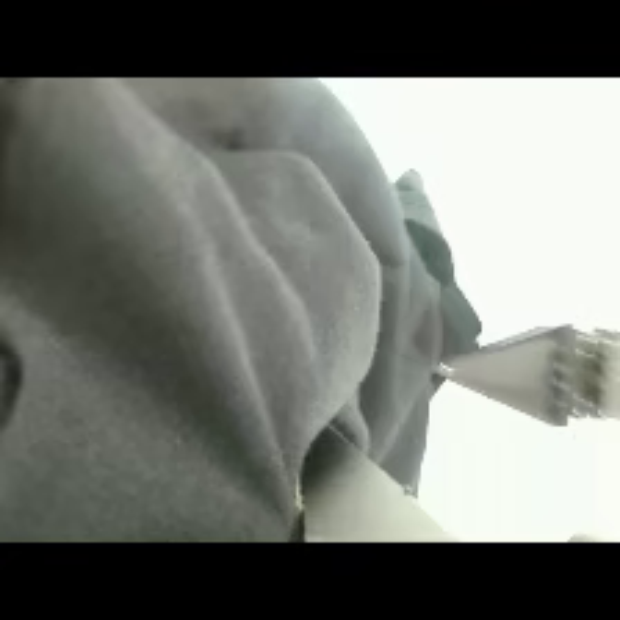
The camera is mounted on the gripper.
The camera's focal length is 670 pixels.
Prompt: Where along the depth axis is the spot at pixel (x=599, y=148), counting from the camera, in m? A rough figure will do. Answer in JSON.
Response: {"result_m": 0.55}

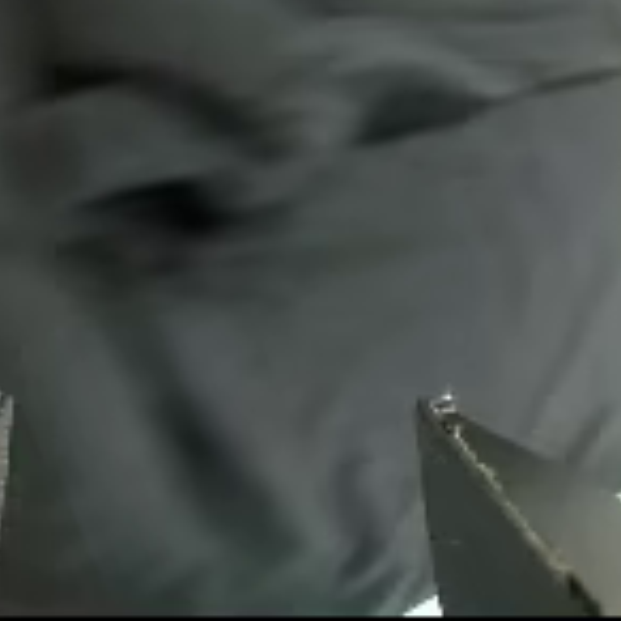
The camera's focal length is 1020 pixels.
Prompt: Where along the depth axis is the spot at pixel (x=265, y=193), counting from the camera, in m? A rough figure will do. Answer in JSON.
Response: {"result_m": 0.35}

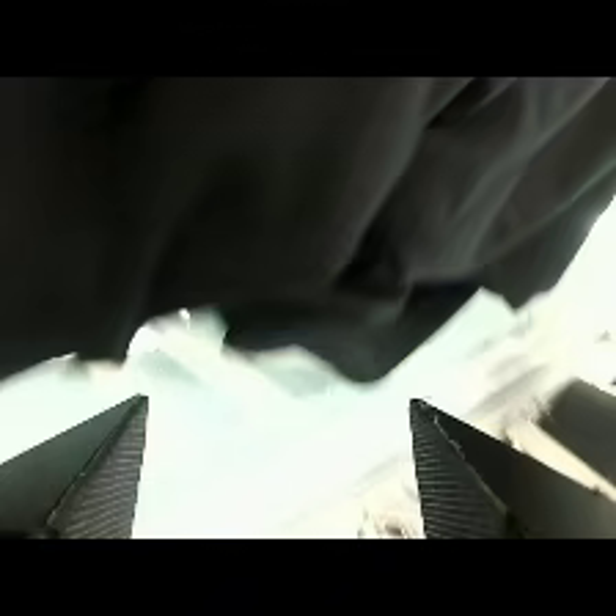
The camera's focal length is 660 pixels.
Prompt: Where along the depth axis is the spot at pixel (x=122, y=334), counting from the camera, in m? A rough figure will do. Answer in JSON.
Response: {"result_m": 0.20}

